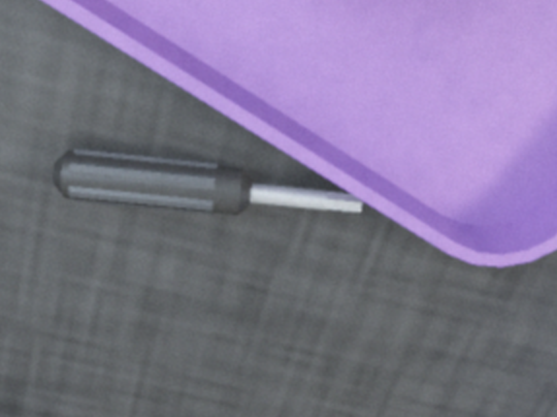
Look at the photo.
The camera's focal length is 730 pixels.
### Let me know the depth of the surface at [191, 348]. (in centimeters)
About 23.2 cm.

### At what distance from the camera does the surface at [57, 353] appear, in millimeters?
About 233 mm.

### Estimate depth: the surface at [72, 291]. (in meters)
About 0.224 m.

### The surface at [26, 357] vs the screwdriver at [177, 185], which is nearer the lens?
The screwdriver at [177, 185].

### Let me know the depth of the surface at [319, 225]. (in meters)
About 0.215 m.

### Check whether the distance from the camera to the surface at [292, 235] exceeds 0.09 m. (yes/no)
Yes.

